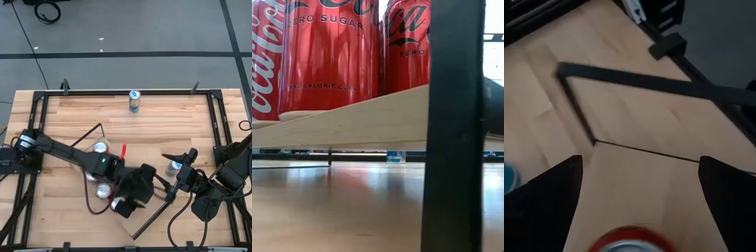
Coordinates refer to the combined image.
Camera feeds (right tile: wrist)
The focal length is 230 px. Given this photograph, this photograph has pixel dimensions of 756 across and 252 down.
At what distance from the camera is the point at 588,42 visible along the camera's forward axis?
15.17 inches

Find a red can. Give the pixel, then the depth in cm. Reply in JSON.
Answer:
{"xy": [628, 241], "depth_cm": 11.6}

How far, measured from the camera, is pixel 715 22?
1420 mm

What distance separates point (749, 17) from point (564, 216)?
1679mm

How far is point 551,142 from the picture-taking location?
0.320m

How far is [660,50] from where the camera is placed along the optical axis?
35.9 cm

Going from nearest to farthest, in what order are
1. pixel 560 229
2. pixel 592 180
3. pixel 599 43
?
pixel 560 229 < pixel 592 180 < pixel 599 43

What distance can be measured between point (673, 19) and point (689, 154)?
429mm

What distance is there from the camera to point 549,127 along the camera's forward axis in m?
0.330

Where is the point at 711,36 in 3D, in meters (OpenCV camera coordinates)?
(0.490, -0.537, 1.381)

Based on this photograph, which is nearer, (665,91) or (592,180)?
(665,91)

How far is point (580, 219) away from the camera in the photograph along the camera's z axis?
238mm

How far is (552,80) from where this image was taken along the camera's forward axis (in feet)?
1.185

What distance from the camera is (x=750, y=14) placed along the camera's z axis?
1417 millimetres

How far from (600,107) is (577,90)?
0.048 meters

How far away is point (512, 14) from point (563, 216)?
0.432 metres

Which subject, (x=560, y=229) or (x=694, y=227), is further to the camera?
(x=694, y=227)

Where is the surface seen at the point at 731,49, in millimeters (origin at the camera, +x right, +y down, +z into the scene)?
(585, -444, 1331)
